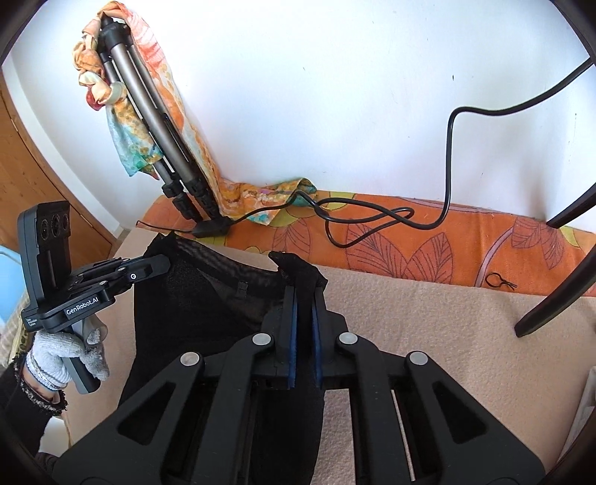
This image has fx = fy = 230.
The camera depth at the spot at column 202, row 108 is 20.5 cm.
Along the camera's viewing axis, the spot at column 443, row 155 is 15.2 cm out.
The depth of the spot at column 371, row 349 is 7.1 cm.
The range from the camera to the spot at column 452, row 368 is 10.9 cm.
Given the spot at column 114, row 177 and the spot at column 459, row 263, the farther one from the lens is the spot at column 114, row 177.
The range from the camera to the spot at column 416, row 286 is 15.6 cm.
From the spot at column 371, row 349 to the spot at column 202, row 108 it is 25.7 cm.
